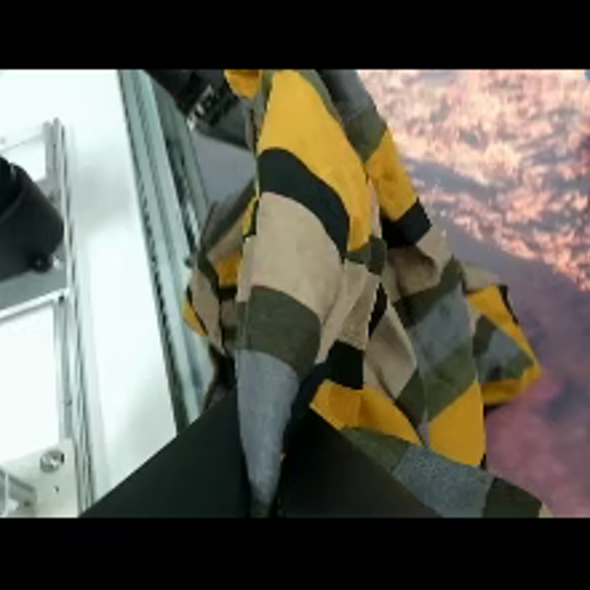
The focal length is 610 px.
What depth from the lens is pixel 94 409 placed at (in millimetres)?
522

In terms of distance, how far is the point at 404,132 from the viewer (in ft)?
2.130

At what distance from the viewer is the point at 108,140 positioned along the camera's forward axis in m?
0.756

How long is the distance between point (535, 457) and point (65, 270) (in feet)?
1.515

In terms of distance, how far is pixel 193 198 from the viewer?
662mm

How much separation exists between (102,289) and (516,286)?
1.263ft

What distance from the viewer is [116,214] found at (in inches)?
26.41

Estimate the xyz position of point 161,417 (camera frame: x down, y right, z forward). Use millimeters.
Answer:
(103, -112, 505)

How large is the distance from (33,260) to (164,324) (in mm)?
163

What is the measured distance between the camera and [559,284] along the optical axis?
0.507 metres

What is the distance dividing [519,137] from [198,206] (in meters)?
0.324

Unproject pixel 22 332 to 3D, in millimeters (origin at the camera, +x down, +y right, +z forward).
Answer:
(37, -270, 591)

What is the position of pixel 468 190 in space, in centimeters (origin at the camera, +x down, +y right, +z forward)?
(-9.6, 16.0, 58.5)

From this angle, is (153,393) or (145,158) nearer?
(153,393)

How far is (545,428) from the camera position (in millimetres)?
441

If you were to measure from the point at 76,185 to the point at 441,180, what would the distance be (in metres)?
0.414

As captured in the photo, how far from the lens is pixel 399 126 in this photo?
0.655m

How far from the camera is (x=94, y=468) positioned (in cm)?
49.0

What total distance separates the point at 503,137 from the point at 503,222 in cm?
11.0

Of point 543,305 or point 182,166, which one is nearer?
point 543,305

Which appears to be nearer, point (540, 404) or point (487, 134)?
point (540, 404)
